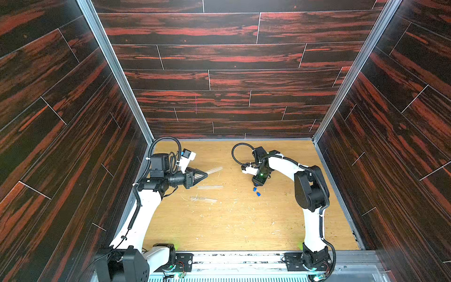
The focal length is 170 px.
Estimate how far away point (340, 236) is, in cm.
82.2
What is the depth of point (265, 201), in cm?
93.0
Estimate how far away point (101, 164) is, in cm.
77.5
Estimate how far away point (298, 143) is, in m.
1.20
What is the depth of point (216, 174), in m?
1.04
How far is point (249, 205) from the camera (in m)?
0.92
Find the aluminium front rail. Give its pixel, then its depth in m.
(217, 266), 0.751 m
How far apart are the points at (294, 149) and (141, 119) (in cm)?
102.3
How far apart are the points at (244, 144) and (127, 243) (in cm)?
63.4
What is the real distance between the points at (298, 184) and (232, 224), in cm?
43.0
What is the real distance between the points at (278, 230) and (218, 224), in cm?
29.9
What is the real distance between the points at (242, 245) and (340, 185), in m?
0.67
